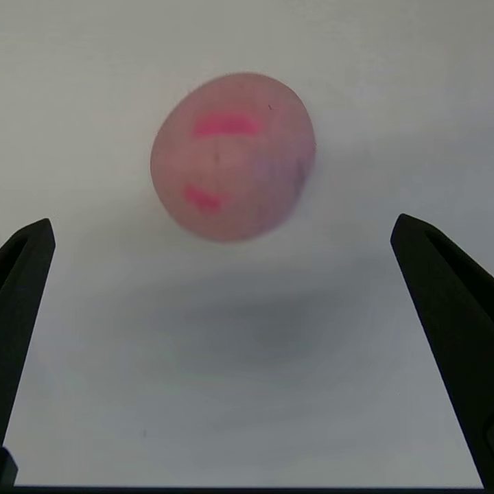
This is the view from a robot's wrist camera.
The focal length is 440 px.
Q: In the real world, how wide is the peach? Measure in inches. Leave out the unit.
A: 3.0
